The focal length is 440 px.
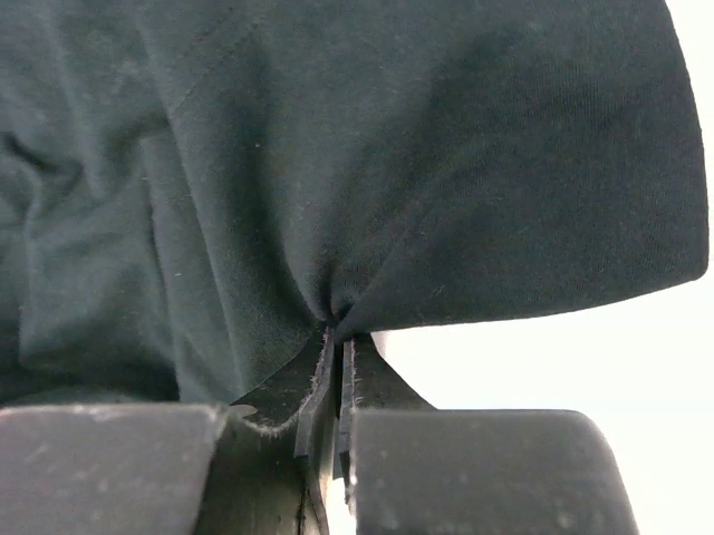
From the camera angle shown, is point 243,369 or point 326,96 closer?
point 326,96

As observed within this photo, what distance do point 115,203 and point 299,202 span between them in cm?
8.2

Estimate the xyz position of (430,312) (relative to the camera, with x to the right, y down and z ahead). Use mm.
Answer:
(22, 13, 137)

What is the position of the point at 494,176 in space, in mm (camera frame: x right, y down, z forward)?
(39, -27, 126)

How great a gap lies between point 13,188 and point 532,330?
210 mm

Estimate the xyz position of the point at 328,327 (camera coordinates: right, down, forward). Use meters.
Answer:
(-0.009, 0.017, 0.132)

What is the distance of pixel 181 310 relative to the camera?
17.1 cm

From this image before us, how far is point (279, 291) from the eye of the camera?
0.498ft

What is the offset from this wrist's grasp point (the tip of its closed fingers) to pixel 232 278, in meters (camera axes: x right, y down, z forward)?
(-0.038, -0.017, 0.001)

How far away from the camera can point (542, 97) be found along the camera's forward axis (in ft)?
0.382

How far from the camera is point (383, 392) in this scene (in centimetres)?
8.3

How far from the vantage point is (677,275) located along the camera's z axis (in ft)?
0.387

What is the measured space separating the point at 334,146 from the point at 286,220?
0.030m

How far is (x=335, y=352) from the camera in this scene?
11.0 centimetres

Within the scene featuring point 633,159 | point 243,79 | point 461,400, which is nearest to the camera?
point 633,159

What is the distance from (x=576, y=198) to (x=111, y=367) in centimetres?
19.6

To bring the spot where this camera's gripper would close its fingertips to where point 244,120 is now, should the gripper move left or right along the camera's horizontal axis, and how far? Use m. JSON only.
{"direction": "left", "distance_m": 0.032}

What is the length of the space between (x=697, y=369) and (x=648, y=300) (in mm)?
26

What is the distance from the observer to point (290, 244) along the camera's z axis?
14.7 centimetres

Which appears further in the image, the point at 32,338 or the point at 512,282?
the point at 32,338

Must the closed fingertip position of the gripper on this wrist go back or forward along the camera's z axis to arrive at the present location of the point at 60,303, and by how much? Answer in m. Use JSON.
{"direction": "forward", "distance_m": 0.037}

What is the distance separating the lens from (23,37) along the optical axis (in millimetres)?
156

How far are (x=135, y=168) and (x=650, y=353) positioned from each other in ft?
0.612

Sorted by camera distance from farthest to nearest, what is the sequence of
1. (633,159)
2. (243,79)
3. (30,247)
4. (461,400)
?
(30,247), (461,400), (243,79), (633,159)

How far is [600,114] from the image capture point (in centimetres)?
11.4

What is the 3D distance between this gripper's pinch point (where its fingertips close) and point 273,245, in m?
0.037

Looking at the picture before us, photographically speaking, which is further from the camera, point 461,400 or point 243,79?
point 461,400
